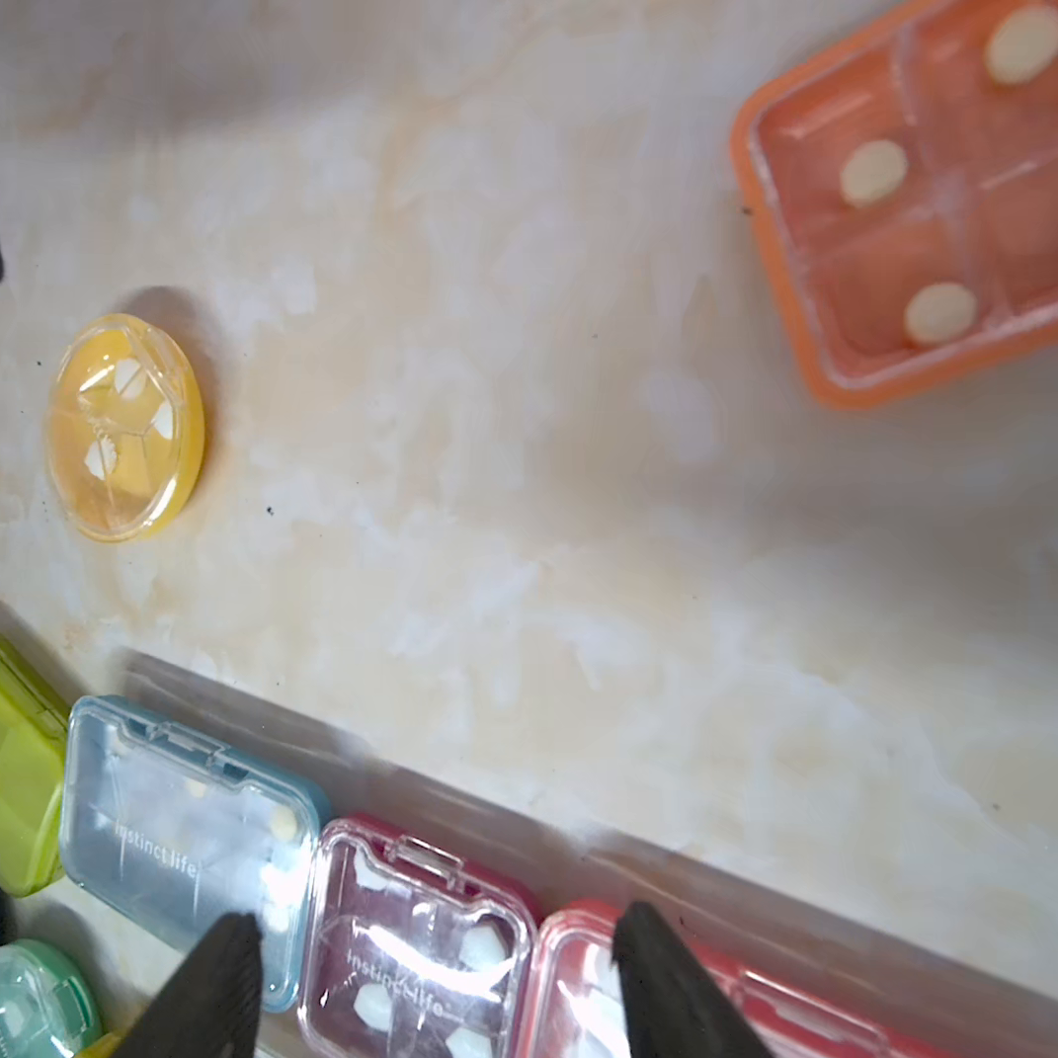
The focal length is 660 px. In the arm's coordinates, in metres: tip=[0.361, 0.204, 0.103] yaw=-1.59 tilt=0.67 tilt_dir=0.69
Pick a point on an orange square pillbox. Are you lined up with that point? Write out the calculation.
Orange square pillbox: at (988, 194)
Where the gripper would land if lowered vertically: (605, 791)
Gap right in the picture ≈ 0.080 m
Gap up in the picture ≈ 0.124 m
Picture right, in the arm's axes = (cos(yaw), sin(yaw)) = (cos(-1.59), sin(-1.59)) = (-0.019, -1.000)
Picture up, in the arm's axes = (-sin(yaw), cos(yaw)) = (1.000, -0.019)
Move = gap right × picture right + gap up × picture up = 0.080 × (-0.019, -1.000) + 0.124 × (1.000, -0.019) = (0.122, -0.082) m
Target = tip + move = (0.361, 0.204) + (0.122, -0.082) = (0.483, 0.122) m
Length of the move = √(0.122² + (-0.082)²) = 0.147 m
Lined up (within 0.02 m)? 0.147 ≥ 0.02, so no
